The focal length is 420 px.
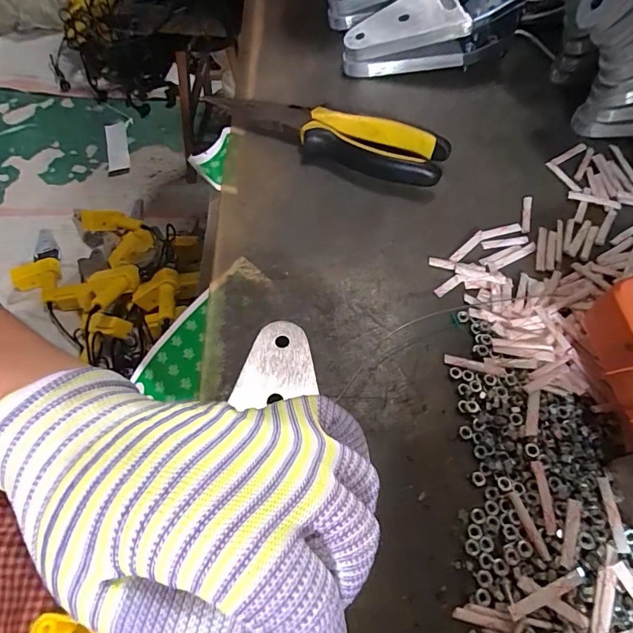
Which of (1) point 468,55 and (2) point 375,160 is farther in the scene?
(1) point 468,55

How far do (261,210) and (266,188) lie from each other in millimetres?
21

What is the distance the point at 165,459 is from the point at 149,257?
3.296 feet

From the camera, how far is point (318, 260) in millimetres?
275

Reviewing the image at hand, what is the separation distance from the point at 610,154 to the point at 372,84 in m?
0.19

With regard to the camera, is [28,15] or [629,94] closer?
[629,94]

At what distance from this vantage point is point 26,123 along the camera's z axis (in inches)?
54.26

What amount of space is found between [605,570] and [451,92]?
0.34 meters

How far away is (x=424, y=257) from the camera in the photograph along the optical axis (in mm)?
276

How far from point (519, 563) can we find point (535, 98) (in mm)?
347

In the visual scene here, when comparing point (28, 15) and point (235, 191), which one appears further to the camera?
point (28, 15)

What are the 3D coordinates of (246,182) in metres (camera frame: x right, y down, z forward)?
(-0.051, -0.098, 0.307)

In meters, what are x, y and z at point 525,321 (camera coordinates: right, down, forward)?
(0.124, 0.003, 0.248)

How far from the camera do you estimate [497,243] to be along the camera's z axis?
0.916ft

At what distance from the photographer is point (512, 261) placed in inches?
10.77

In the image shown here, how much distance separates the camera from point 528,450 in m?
0.21

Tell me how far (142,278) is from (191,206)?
1.205 feet

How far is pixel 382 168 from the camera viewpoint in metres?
0.29

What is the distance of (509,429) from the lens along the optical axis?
223 mm

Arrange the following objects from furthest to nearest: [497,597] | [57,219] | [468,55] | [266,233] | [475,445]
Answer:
1. [57,219]
2. [468,55]
3. [266,233]
4. [475,445]
5. [497,597]

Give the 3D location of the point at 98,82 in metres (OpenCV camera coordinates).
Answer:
(-0.774, -0.832, 1.492)

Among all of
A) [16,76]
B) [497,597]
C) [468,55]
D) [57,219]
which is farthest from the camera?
[16,76]

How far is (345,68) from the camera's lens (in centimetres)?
35.8
